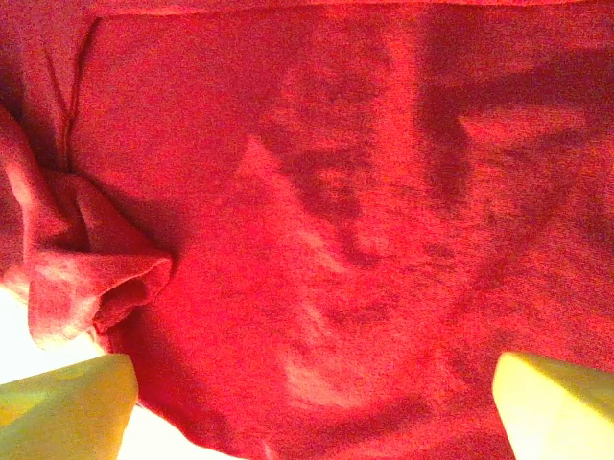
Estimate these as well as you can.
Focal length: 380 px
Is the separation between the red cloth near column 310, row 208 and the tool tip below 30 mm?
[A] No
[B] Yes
A
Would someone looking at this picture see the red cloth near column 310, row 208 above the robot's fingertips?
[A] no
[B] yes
B
